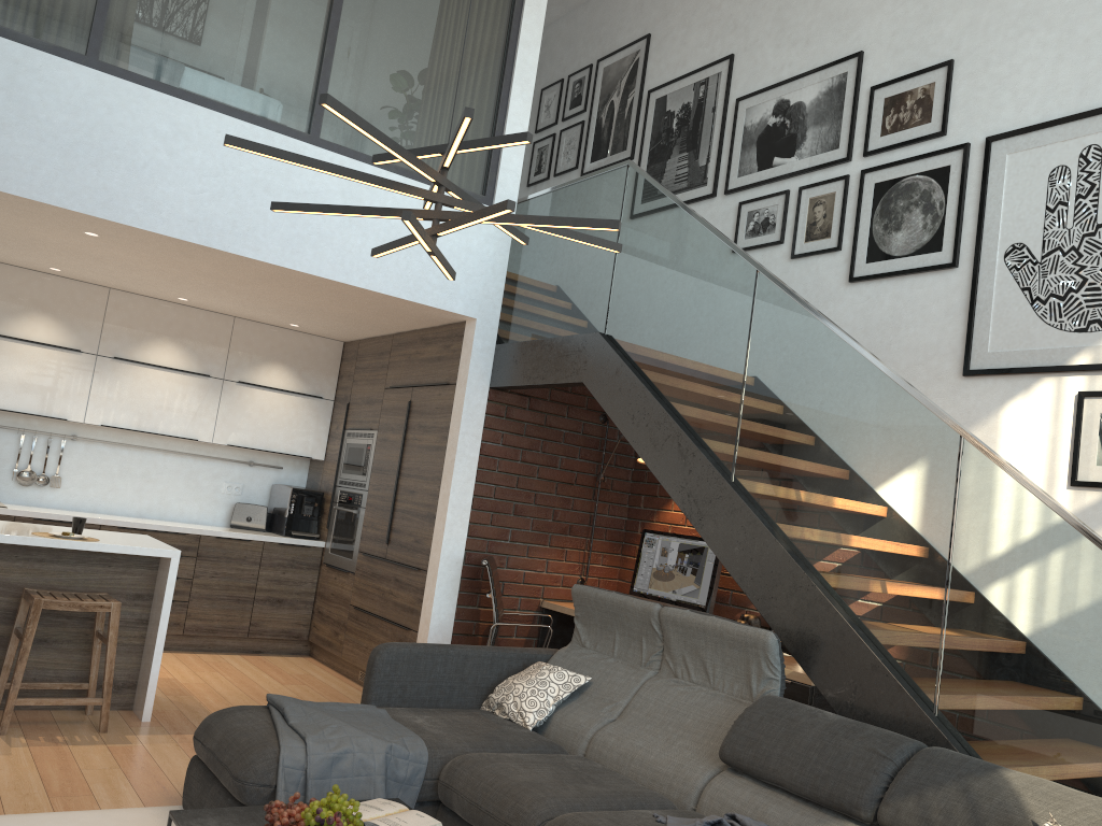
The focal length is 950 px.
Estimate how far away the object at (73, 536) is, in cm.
464.4
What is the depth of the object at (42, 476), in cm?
655.8
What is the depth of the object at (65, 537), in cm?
467.7
